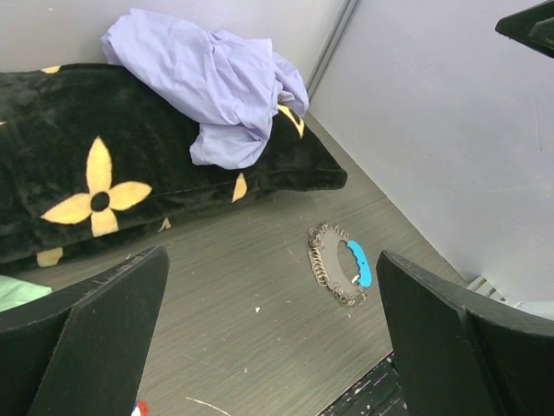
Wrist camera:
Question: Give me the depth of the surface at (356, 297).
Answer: 724 millimetres.

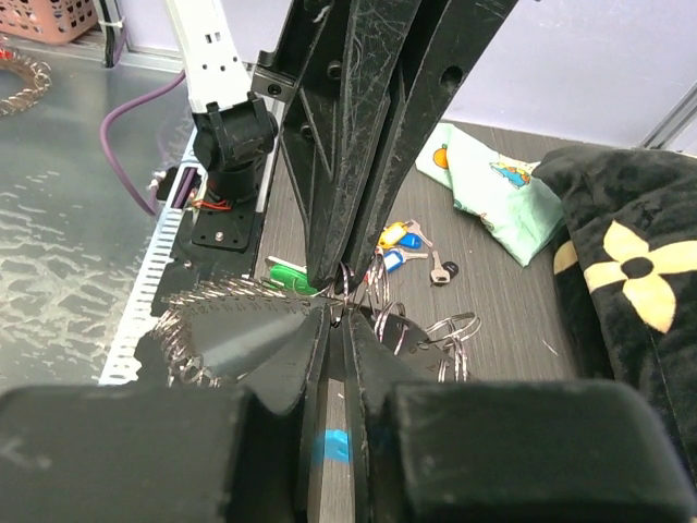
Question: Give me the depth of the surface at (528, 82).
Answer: 758 millimetres.

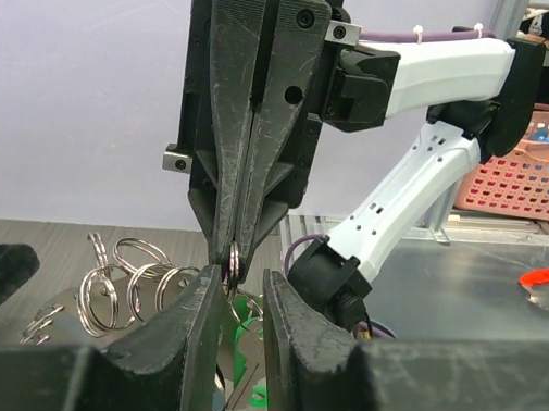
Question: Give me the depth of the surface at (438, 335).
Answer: 599 millimetres.

